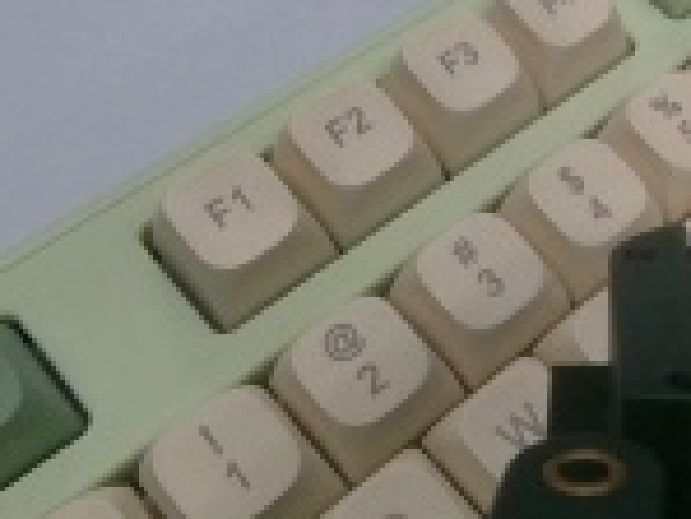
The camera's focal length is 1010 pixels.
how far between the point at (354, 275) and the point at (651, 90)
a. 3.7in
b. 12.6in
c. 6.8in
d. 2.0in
d.
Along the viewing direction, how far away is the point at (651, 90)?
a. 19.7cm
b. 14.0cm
b.
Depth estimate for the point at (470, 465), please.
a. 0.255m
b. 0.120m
b.
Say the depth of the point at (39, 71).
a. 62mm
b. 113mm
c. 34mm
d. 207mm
d.
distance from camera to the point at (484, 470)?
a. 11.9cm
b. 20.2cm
a.
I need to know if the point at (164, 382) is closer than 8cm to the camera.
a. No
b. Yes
a.
